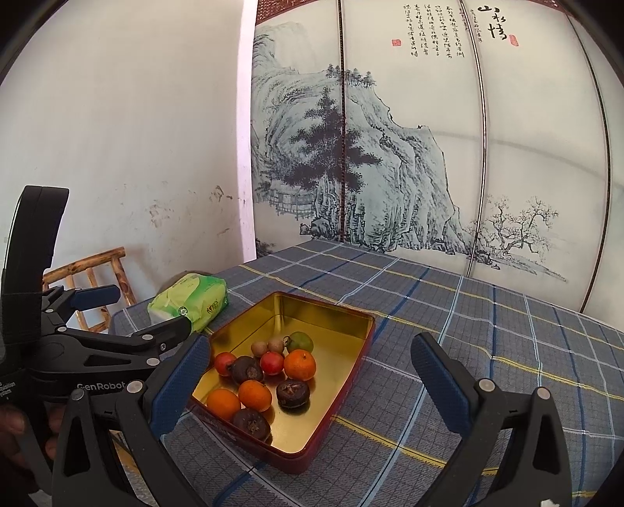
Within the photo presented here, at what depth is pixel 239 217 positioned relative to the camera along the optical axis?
1205mm

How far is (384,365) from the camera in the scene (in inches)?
11.97

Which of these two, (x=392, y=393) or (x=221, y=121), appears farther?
(x=221, y=121)

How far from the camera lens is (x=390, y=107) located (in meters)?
0.645

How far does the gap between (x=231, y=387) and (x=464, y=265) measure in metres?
0.763

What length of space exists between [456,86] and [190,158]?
1086 millimetres

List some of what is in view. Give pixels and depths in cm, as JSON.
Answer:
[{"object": "tray", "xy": [324, 308], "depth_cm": 37.1}]

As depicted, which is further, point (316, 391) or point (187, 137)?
point (187, 137)

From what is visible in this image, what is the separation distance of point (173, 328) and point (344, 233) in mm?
826

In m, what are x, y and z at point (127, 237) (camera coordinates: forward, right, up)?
(0.768, -0.751, 0.111)

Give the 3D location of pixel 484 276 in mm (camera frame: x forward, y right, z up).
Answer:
(643, 579, -39)

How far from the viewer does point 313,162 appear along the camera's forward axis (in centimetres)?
88.5

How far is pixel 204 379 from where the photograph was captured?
0.870 ft

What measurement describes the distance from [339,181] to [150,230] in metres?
0.805

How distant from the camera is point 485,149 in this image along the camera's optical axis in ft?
1.739

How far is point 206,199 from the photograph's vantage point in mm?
1029

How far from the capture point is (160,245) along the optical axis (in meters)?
0.901

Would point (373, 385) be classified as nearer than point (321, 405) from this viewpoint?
No
